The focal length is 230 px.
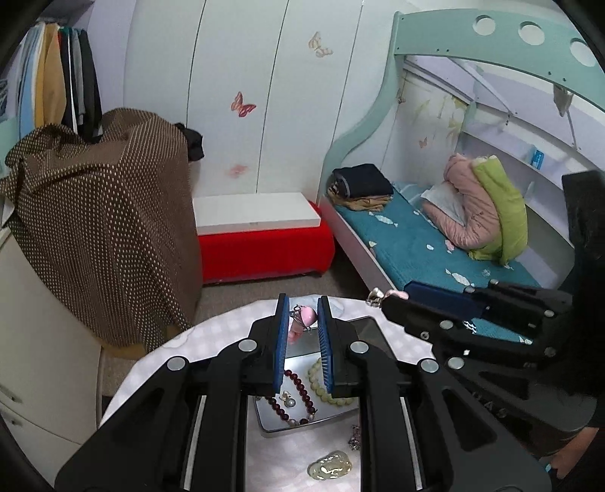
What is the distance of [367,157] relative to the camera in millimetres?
1333

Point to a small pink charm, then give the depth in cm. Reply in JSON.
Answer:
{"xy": [304, 317], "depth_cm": 11.7}

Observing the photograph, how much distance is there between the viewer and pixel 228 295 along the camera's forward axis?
3.716ft

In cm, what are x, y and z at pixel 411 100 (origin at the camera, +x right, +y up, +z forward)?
(68.7, 90.7, 115.3)

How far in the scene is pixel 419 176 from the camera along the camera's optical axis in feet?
5.053

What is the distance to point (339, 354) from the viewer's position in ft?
0.254

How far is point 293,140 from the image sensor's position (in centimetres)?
115.4

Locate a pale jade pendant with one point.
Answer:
(330, 466)

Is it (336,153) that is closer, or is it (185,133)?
(185,133)

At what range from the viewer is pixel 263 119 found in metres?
1.035

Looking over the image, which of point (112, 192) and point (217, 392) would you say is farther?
point (112, 192)

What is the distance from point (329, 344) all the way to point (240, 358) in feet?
0.114

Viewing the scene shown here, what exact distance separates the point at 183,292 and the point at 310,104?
1.046 m

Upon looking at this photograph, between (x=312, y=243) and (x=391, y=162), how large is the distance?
803 mm

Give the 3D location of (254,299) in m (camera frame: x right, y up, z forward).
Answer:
(-0.248, -0.287, 1.148)

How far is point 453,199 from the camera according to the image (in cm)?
111.8

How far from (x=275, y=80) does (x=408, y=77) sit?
0.821 meters

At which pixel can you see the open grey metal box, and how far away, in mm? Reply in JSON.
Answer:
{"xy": [373, 331], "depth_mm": 235}

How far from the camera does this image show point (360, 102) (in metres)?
1.105

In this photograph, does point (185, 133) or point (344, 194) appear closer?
point (185, 133)

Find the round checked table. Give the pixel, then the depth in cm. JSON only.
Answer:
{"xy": [219, 325], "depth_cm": 27.4}

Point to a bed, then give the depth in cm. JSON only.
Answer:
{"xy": [416, 242], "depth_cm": 103.8}

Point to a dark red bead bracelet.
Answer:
(298, 383)
